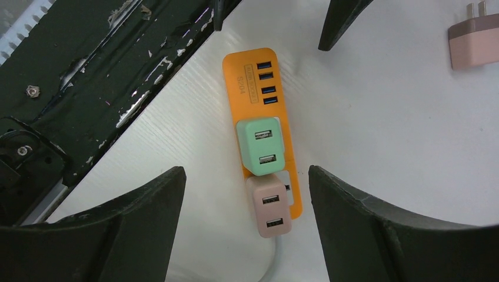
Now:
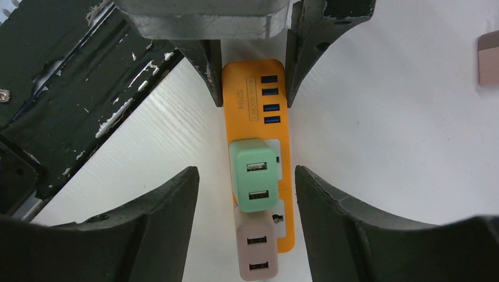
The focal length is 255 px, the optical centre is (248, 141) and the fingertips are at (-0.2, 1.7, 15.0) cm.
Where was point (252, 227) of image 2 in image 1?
[265, 188]
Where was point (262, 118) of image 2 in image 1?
[261, 99]
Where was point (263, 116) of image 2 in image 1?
[263, 97]
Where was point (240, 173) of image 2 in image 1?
[250, 140]
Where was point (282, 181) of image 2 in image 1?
[286, 153]
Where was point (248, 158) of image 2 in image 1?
[255, 127]
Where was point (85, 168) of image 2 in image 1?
[106, 156]
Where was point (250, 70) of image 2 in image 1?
[247, 59]
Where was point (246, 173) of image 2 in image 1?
[255, 140]
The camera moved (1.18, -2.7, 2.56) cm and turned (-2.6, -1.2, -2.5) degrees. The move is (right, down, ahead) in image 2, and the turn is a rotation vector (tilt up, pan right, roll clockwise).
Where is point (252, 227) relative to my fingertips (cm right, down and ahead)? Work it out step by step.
Match in image 1: (265, 188)
Lens distortion: small
Corrected for the turn = (265, 188) rotated by (2.6, 1.2, 2.5) degrees = (268, 177)
Shift in y = 177 - 227 = -50 px
Pixels from centre = 177 - 141 = 36 px
Depth = (focal length · move down - pixels from centre · move ahead) / shift = (255 · (-2.7) - 36 · 2.56) / (-50) = (-688.5 - 92.16) / (-50) = -780.66 / (-50) = 15.6 cm
Right of the camera = (x - centre x) · depth / focal length = (252 - 248) · 15.6 / 255 = 0.2 cm
Down from the camera = (y - centre y) · depth / focal length = (227 - 141) · 15.6 / 255 = 5.3 cm
Offset = (right, down, depth) - fingertips = (0.2, 5.3, 15.6) - (-0.2, 1.7, 15.0) = (0.4, 3.6, 0.6) cm
Between the fingers? no
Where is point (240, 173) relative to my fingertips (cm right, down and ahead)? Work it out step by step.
Match in image 1: (250, 140)
Lens distortion: small
Corrected for the turn = (250, 140) rotated by (2.6, 1.2, 2.5) degrees = (256, 129)
Shift in y = 129 - 173 = -44 px
Pixels from centre = 129 - 141 = -12 px
Depth = (focal length · move down - pixels from centre · move ahead) / shift = (255 · (-2.7) - (-12) · 2.56) / (-44) = (-688.5 - (-30.72)) / (-44) = -657.78 / (-44) = 14.9 cm
Right of the camera = (x - centre x) · depth / focal length = (240 - 248) · 14.9 / 255 = -0.5 cm
Down from the camera = (y - centre y) · depth / focal length = (173 - 141) · 14.9 / 255 = 1.9 cm
Offset = (right, down, depth) - fingertips = (-0.5, 1.9, 14.9) - (-0.2, 1.7, 15.0) = (-0.3, 0.2, -0.1) cm
Between the fingers? yes
